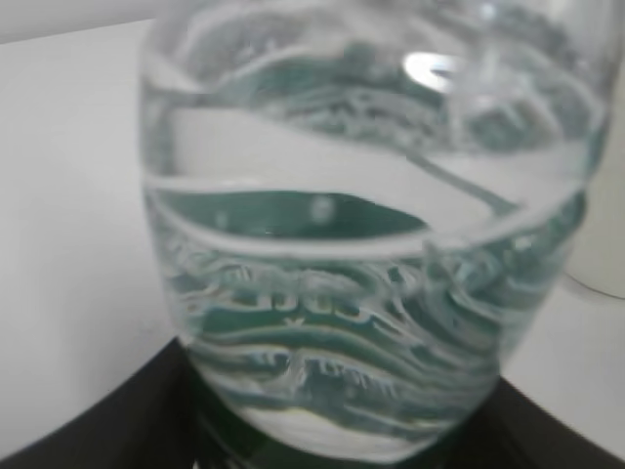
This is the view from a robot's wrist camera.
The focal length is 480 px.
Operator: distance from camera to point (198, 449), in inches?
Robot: About 4.1 inches
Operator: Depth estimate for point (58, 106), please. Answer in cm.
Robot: About 26.6 centimeters
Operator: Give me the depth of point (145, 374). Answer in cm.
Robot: About 9.0 centimeters
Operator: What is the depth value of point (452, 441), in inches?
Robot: About 3.8 inches
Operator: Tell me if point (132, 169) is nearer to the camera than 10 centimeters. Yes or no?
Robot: No
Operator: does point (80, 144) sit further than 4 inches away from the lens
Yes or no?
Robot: Yes
